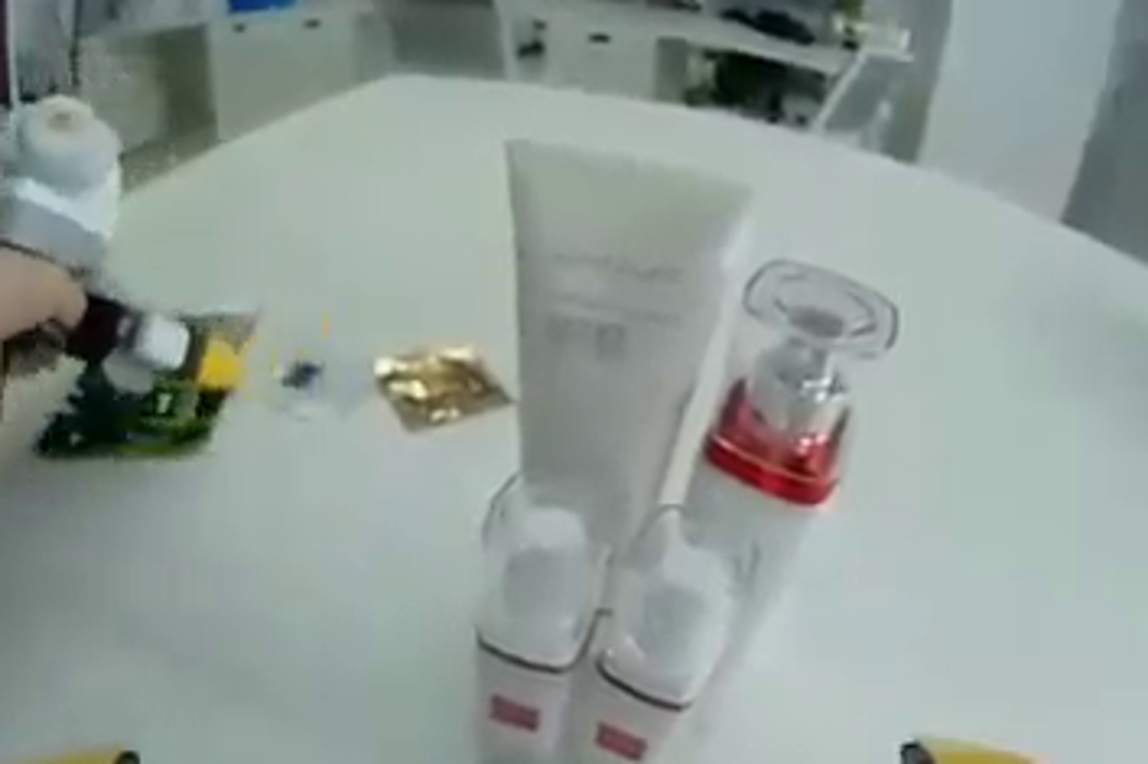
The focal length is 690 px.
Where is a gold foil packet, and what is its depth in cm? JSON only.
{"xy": [434, 388], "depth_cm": 39.4}
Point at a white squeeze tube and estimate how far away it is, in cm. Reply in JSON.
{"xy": [629, 242], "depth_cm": 16.1}
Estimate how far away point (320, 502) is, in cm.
32.3
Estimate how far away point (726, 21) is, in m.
2.752
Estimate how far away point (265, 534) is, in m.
0.306
